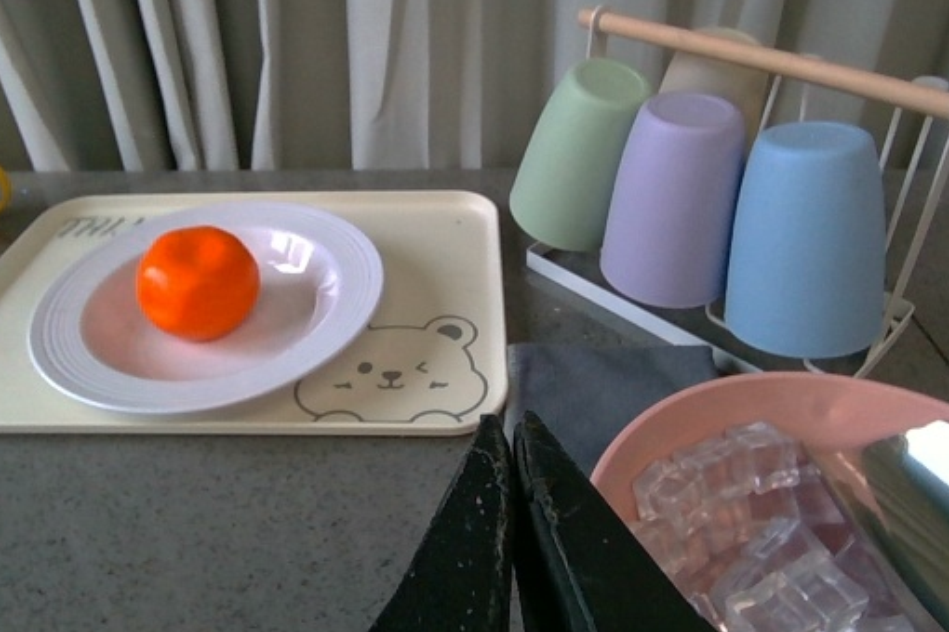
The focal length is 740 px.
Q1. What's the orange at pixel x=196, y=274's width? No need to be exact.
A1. Approx. 73 mm

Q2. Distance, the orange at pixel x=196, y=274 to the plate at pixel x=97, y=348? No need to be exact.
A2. Approx. 75 mm

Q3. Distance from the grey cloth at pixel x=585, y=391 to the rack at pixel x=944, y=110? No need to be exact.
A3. Approx. 230 mm

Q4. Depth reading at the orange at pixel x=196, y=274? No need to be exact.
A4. Approx. 457 mm

